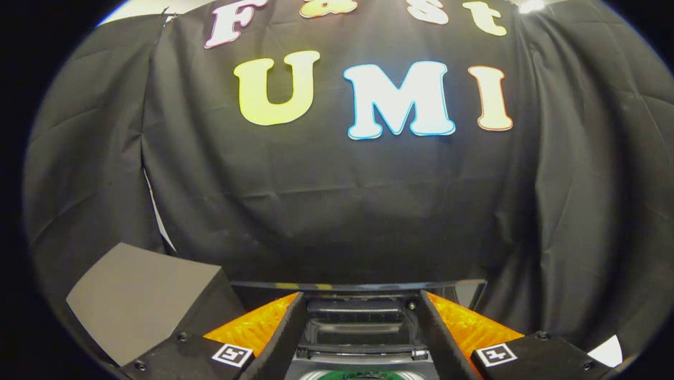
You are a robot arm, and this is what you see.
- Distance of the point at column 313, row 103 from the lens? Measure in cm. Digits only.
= 77.0
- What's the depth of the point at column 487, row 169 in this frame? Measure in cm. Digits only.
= 74.4
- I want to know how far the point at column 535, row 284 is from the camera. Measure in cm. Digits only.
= 57.6
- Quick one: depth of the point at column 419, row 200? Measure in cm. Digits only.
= 78.5
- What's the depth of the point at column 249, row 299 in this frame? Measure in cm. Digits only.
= 29.4
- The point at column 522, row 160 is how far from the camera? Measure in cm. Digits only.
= 70.9
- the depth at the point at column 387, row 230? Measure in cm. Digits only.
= 82.4
